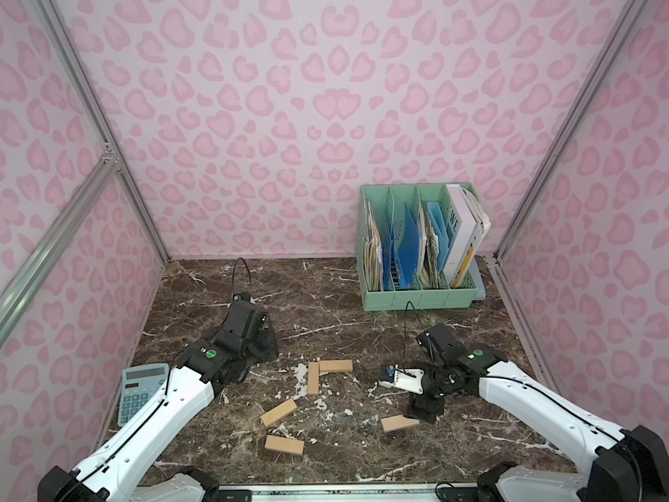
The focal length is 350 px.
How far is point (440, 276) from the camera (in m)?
1.056
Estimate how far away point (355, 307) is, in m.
1.097
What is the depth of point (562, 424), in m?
0.466
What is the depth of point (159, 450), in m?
0.462
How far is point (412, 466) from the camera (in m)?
0.807
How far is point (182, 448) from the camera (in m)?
0.837
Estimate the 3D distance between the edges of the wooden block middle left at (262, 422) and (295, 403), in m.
0.092
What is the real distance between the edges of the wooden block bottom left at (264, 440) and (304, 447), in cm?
9.6
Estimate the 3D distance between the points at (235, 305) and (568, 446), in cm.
51.9
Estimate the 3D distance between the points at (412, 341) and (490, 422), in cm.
27.6
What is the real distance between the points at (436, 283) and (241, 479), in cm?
74.3
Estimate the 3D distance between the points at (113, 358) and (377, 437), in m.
0.749
